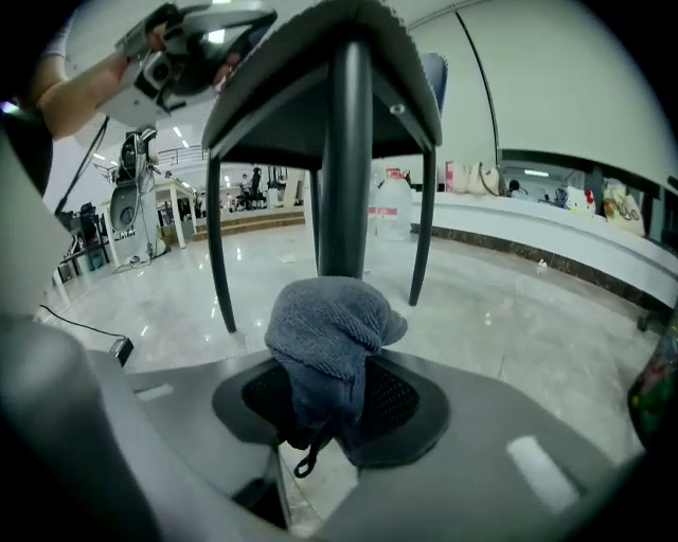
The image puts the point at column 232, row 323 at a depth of 340 millimeters.
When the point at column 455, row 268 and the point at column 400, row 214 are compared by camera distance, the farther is the point at column 400, row 214.
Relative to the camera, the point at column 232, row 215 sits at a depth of 2248 millimeters.
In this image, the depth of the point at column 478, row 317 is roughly 336 millimeters.
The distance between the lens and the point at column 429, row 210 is 321 millimeters.
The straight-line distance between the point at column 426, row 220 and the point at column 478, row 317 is 297 millimeters.
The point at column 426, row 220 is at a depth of 331 millimeters.
